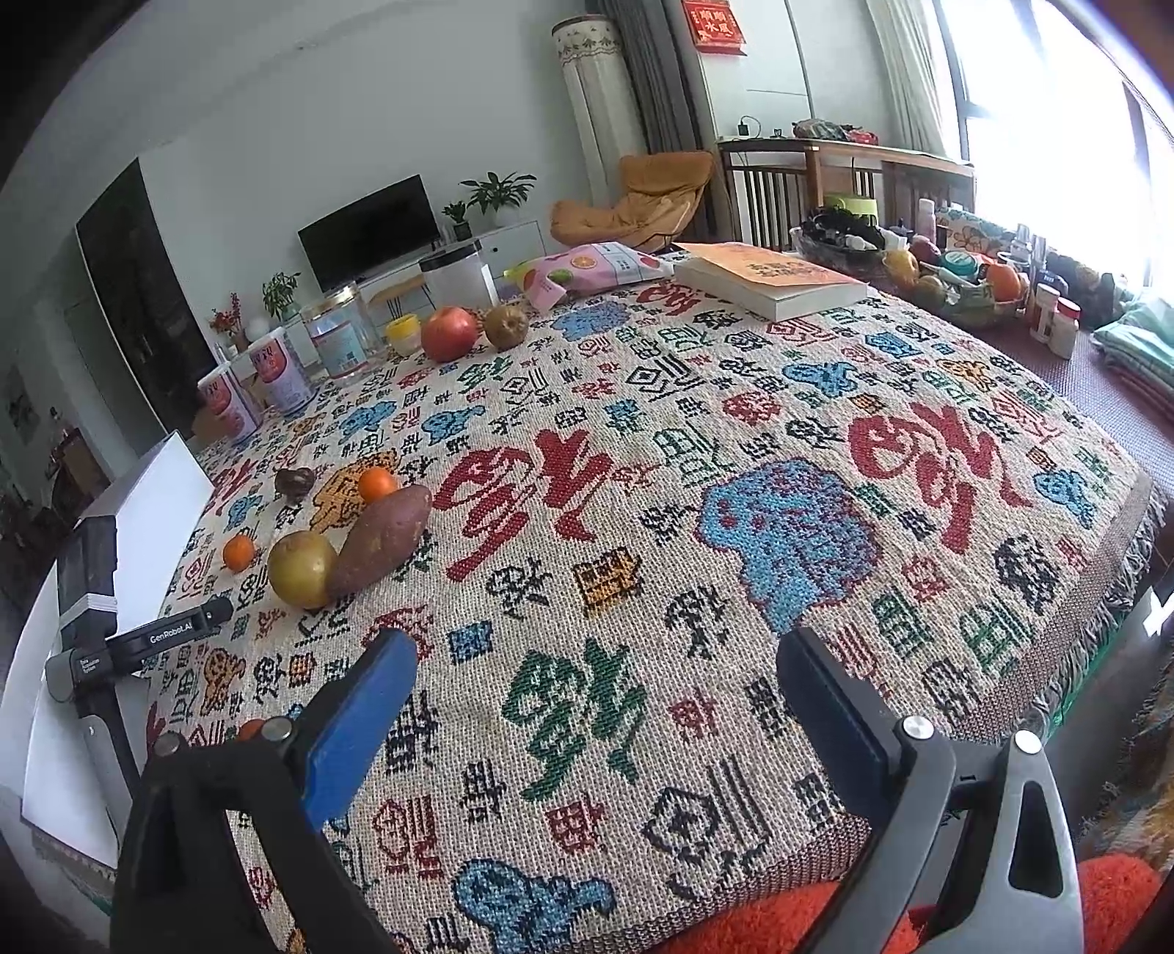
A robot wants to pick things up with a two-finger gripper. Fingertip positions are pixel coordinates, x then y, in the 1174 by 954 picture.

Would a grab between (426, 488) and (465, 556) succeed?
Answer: No

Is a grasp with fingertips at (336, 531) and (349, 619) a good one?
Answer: Yes

